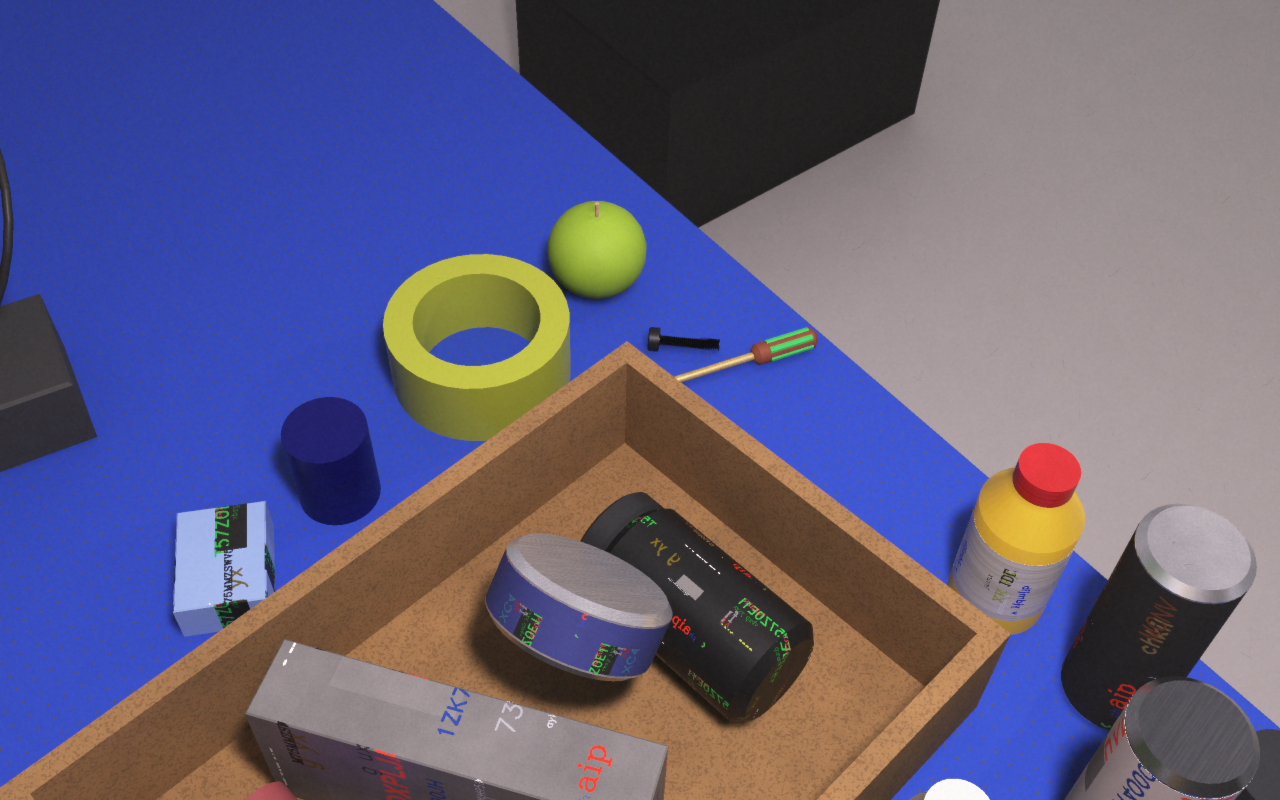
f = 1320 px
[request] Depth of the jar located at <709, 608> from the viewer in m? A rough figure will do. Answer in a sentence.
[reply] Its depth is about 0.64 m.
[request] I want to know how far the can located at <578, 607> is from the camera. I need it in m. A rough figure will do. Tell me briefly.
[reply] Close to 0.58 m.
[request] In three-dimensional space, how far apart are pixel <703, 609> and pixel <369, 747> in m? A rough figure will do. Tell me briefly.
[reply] Best guess: 0.17 m.
